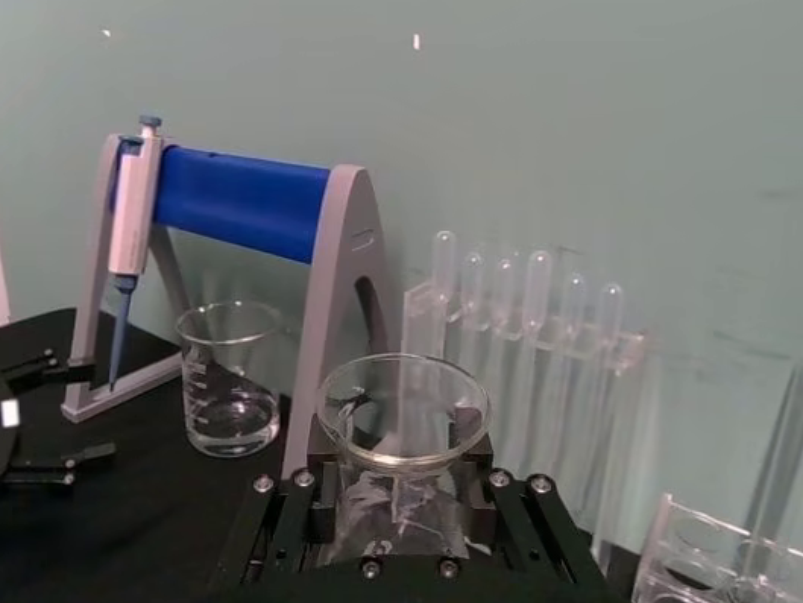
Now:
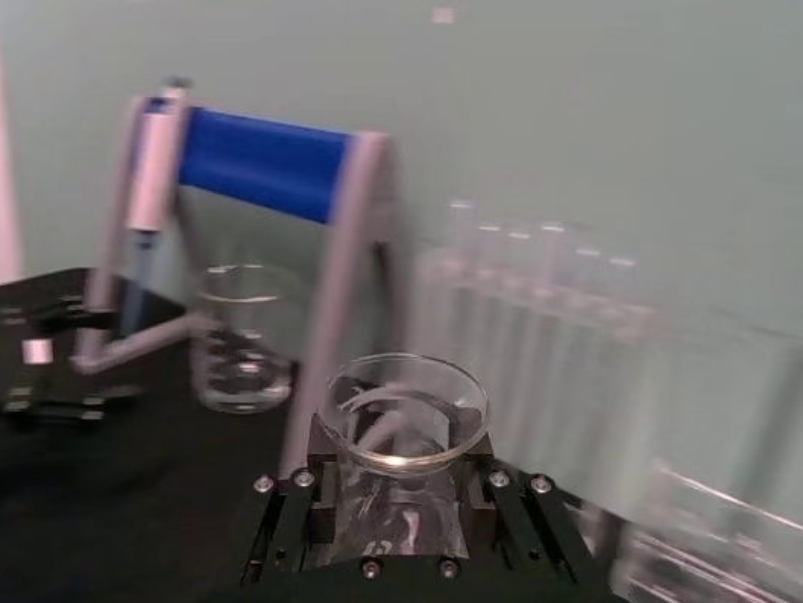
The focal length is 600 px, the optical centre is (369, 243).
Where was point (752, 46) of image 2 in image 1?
[731, 63]
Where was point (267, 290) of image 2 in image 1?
[252, 328]
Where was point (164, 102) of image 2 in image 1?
[138, 143]
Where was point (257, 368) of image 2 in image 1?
[244, 408]
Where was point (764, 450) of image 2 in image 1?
[772, 479]
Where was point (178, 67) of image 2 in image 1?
[152, 106]
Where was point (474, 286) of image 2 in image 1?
[462, 320]
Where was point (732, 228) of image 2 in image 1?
[724, 250]
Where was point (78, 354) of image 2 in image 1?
[63, 402]
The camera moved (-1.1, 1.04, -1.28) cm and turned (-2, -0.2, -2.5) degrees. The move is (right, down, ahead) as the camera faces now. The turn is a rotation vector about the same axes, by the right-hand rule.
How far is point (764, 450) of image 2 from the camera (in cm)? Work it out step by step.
Match in image 1: (772, 479)
Lens distortion: small
With the camera's turn undone = (772, 479) rotated by (2, 0.2, 2.5) degrees = (759, 473)
Parallax in y = 473 - 450 = 23 px
Pixels from centre = 473 - 243 = 230 px
Depth = (focal length × move down - pixels from centre × move ahead) / parallax = (600 × 1.04 - 230 × (-1.28)) / 23 = (624 - (-294.4)) / 23 = 918.4 / 23 = 39.9 cm
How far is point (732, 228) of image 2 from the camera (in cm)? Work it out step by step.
Match in image 1: (724, 250)
Lens distortion: small
With the camera's turn undone = (724, 250) rotated by (2, 0.2, 2.5) degrees = (727, 245)
Parallax in y = 245 - 228 = 17 px
Pixels from centre = 245 - 243 = 2 px
Depth = (focal length × move down - pixels from centre × move ahead) / parallax = (600 × 1.04 - 2 × (-1.28)) / 17 = (624 - (-2.56)) / 17 = 626.56 / 17 = 36.9 cm
